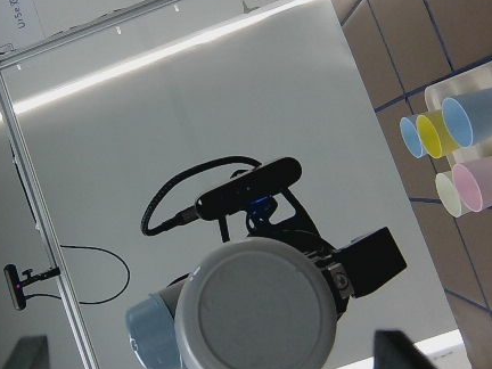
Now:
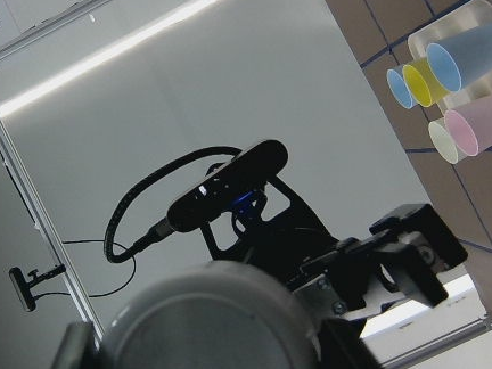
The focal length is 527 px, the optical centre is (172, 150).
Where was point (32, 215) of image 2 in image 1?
[34, 215]
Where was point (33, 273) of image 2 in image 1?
[27, 273]
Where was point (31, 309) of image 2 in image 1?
[21, 307]
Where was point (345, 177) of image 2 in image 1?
[346, 217]
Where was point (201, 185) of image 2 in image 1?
moved
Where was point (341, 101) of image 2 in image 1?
[350, 142]
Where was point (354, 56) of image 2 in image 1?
[370, 99]
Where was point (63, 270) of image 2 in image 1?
[57, 273]
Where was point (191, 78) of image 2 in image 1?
[206, 100]
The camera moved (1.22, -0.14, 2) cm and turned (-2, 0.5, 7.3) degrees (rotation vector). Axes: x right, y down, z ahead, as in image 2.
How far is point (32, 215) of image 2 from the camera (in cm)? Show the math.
In image 1: (34, 215)
Lens distortion: small
Without the rotation = (34, 215) rotated by (2, -0.5, -7.3) degrees = (38, 214)
Parallax in x = 38 − 32 = 6 px, too small to triangulate
Depth by eye ≈ 135.5 cm
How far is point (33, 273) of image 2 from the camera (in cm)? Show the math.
In image 1: (27, 273)
Lens distortion: small
Without the rotation = (27, 273) rotated by (2, -0.5, -7.3) degrees = (39, 272)
Parallax in x = 39 − 33 = 6 px, too small to triangulate
Depth by eye ≈ 136.8 cm
